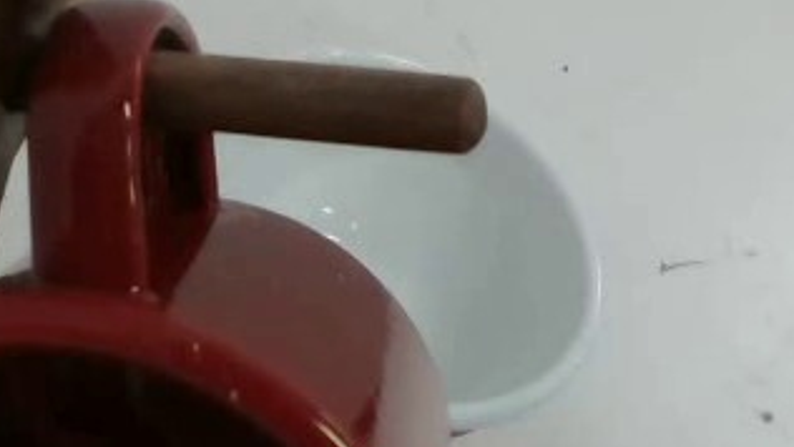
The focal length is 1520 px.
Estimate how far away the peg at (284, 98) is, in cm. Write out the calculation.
True size ≈ 4.1 cm
Endpoints: (147, 86), (485, 117)
Size in pixels = √((485 − 147)² + (117 − 86)²) = 339 px
Distance = focal length × true size ÷ size in pixels = 1520 × 4.1 ÷ 339 = 18.4 cm
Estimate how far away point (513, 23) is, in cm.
64.9
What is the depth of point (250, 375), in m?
0.171
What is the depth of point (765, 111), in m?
0.678
